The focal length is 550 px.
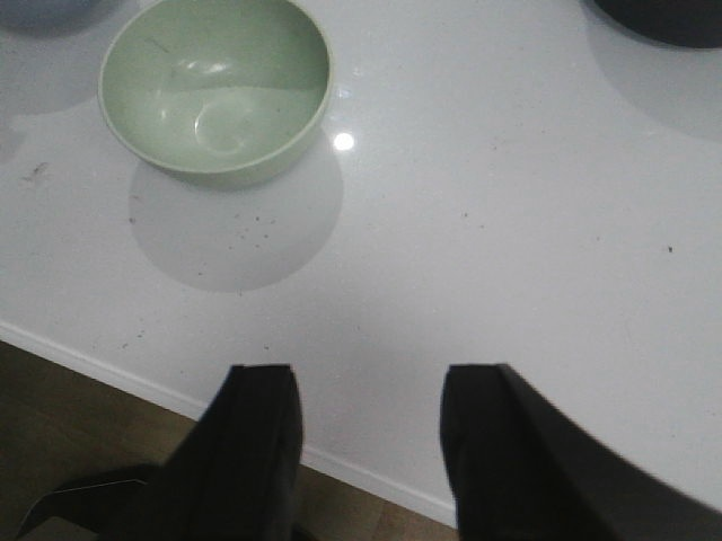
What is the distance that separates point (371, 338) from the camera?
1.056ft

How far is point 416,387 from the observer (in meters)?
0.31

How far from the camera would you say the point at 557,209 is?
351 millimetres

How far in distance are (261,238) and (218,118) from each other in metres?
0.09

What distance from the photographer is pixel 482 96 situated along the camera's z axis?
1.254 feet

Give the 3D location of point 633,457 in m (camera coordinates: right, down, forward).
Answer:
(0.147, 0.106, 0.298)

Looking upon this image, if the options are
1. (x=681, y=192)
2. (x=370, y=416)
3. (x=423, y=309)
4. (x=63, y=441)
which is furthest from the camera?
(x=63, y=441)

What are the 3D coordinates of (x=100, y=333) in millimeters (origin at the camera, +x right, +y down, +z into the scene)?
(-148, 44, 324)

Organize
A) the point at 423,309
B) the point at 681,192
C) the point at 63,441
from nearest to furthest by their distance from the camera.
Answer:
the point at 423,309, the point at 681,192, the point at 63,441

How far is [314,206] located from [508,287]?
12.9 centimetres

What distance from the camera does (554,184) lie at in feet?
1.17

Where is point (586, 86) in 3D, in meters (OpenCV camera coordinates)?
(0.157, -0.118, 0.385)

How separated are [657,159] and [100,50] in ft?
1.27

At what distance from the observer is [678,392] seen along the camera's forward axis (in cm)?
31.0

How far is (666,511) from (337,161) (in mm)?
313

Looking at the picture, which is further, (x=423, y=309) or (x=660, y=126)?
(x=660, y=126)

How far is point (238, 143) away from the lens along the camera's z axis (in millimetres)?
367

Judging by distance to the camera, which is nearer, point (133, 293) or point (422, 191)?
point (133, 293)

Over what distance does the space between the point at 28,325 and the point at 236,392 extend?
28.1cm

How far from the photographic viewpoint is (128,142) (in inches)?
11.86

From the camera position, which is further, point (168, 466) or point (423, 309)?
point (423, 309)

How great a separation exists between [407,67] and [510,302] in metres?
0.18

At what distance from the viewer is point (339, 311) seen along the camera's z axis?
328mm
